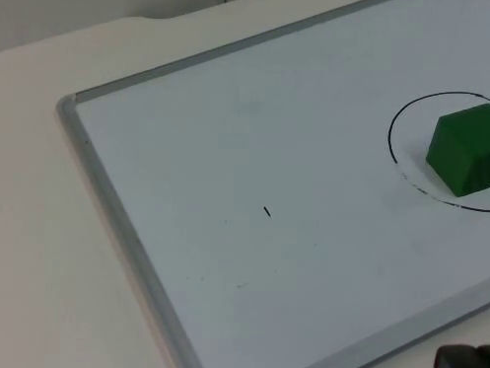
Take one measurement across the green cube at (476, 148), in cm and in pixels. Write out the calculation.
Physical span ≈ 6.7 cm
Endpoints: (465, 110), (488, 188)
Apparent span = √((488 − 465)² + (188 − 110)²) = 81 px
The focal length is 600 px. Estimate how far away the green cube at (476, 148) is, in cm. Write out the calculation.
Depth = focal length × physical span ÷ apparent span = 600 × 6.7 ÷ 81 = 49.6 cm
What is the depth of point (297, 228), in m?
0.50
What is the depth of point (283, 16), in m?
0.72
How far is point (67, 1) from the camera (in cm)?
69.0
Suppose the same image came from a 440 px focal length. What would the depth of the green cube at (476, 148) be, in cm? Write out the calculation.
Depth = focal length × physical span ÷ apparent span = 440 × 6.7 ÷ 81 = 36.4 cm
